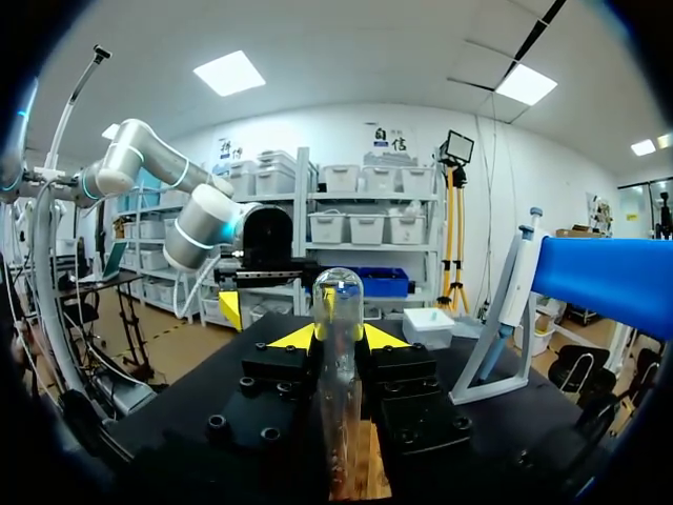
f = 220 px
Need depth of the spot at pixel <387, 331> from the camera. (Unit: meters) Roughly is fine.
I'd estimate 0.6 m.
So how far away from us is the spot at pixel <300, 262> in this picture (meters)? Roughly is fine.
0.3 m, roughly.
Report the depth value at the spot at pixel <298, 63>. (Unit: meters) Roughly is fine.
Roughly 1.6 m.
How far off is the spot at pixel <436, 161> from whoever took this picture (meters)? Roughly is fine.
Maybe 1.6 m.
